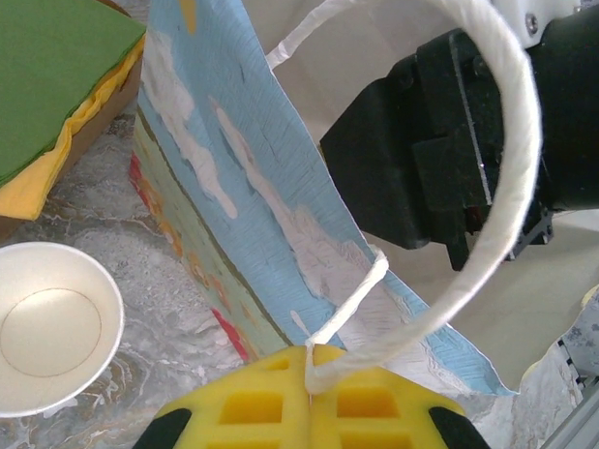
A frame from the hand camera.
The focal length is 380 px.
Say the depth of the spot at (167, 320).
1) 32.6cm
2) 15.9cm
1) 32.6cm
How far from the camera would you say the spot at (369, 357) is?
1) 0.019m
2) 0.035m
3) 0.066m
3) 0.066m
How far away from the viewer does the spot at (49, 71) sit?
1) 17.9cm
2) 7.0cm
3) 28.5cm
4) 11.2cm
3) 28.5cm
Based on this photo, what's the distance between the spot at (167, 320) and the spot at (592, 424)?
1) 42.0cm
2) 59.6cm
2) 59.6cm
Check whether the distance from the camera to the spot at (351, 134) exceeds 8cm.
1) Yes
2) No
1) Yes
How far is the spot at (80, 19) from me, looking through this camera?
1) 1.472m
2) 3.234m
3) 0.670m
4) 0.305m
4) 0.305m
